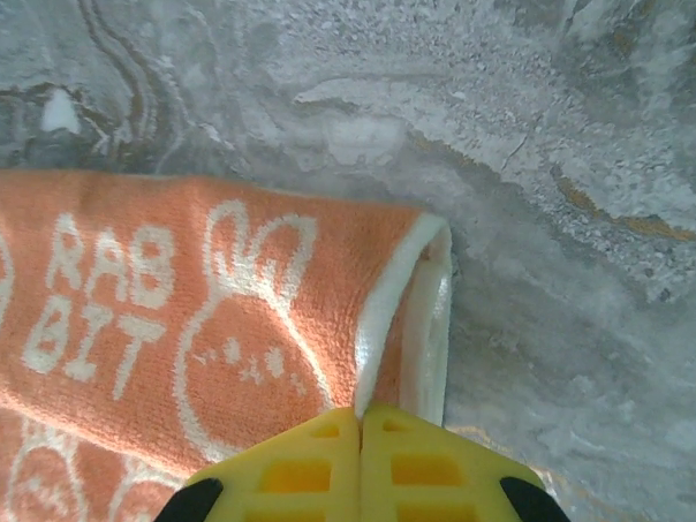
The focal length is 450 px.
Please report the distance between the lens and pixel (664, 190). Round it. Maybe 11 cm.
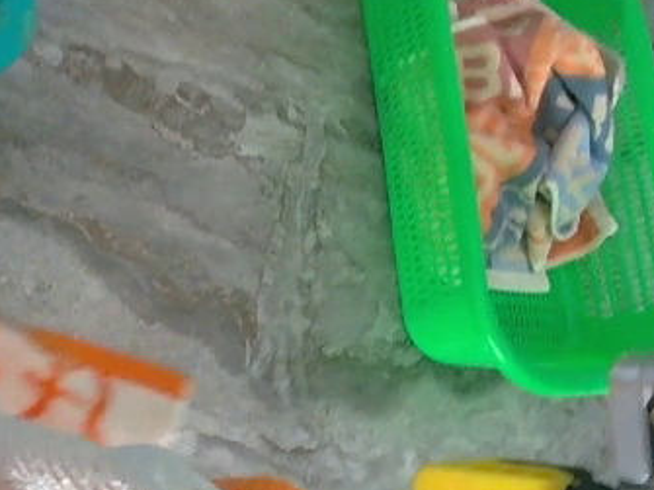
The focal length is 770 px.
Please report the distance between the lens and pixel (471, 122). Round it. Maybe 55 cm.
